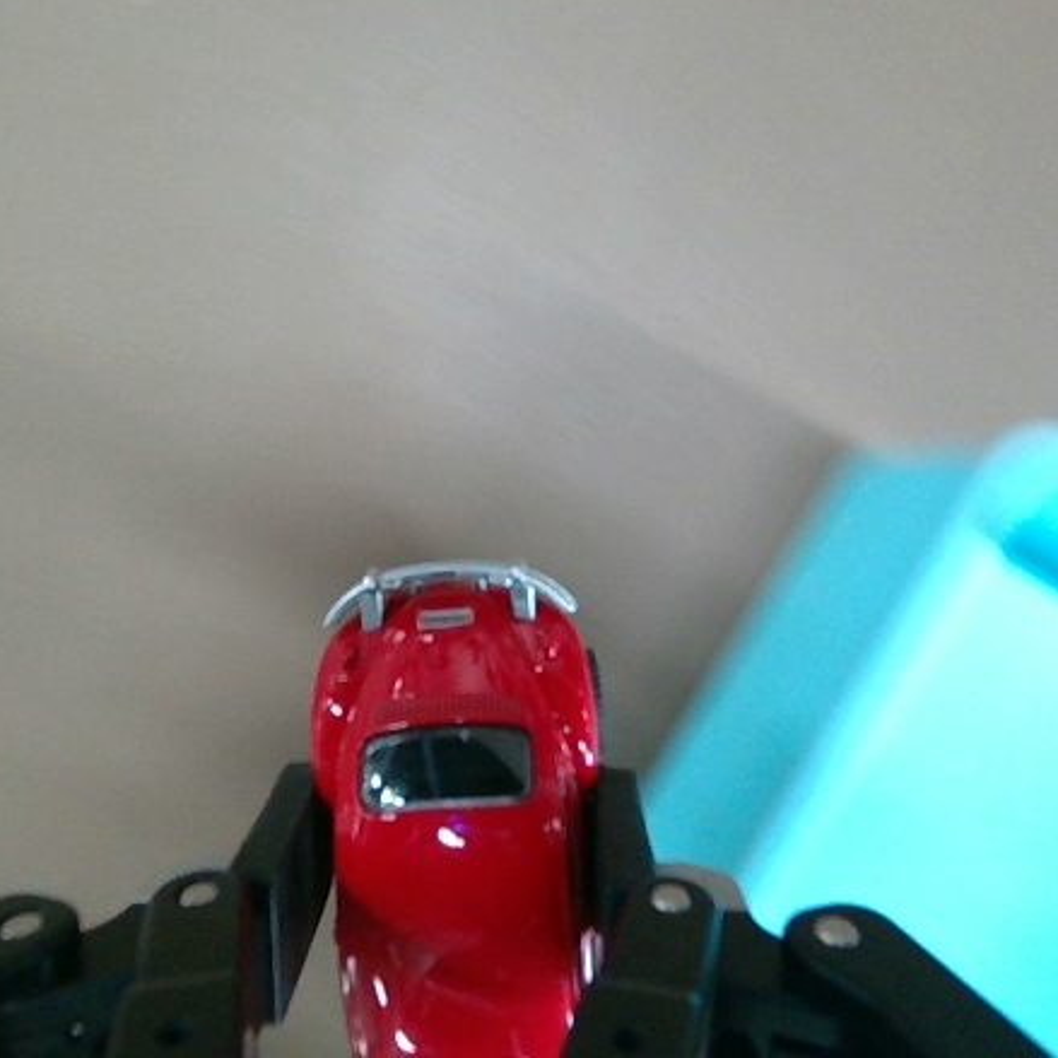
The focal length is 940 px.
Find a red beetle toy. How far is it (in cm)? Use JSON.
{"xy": [454, 702], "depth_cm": 13.2}
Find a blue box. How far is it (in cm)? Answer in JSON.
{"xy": [994, 719], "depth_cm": 30.8}
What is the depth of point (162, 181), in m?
0.271
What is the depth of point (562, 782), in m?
0.132
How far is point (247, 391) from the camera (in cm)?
27.9
